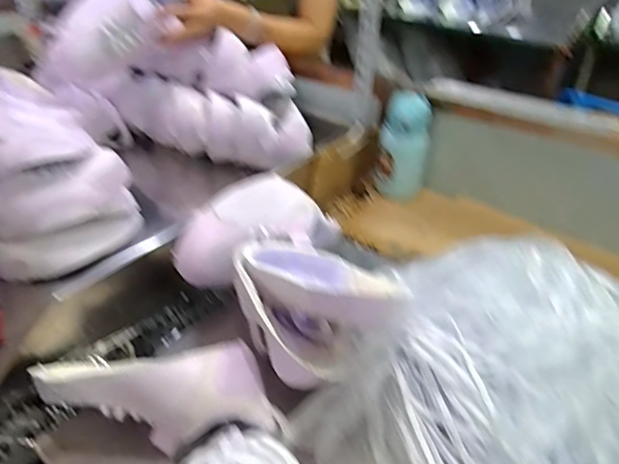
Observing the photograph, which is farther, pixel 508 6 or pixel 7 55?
pixel 508 6

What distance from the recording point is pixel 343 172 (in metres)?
0.89

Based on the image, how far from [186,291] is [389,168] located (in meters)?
0.41

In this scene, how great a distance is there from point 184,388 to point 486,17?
2.37 metres

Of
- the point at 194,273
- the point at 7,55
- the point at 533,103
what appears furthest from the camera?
the point at 7,55

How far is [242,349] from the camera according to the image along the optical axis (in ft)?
1.59

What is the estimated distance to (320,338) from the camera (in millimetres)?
523

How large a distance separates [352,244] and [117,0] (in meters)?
0.57

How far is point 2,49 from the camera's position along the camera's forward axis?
145.5 cm

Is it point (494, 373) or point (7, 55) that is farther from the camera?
point (7, 55)

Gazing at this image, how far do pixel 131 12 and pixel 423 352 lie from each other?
2.453ft

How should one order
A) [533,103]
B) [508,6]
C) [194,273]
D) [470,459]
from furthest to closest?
[508,6] > [533,103] > [194,273] > [470,459]

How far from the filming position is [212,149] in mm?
963

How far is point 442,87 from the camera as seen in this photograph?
2.844ft

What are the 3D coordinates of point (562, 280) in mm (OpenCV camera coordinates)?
(237, 46, 458)

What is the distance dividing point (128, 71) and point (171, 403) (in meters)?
0.79

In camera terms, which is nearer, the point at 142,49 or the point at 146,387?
the point at 146,387

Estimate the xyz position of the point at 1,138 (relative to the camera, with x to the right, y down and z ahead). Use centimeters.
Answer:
(-37.0, -11.2, 58.7)

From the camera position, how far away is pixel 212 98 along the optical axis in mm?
936

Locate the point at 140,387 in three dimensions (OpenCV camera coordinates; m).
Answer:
(-0.152, 0.139, 0.439)

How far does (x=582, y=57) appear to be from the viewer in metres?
2.30

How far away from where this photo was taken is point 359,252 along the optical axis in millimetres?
760

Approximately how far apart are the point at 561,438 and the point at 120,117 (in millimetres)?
954
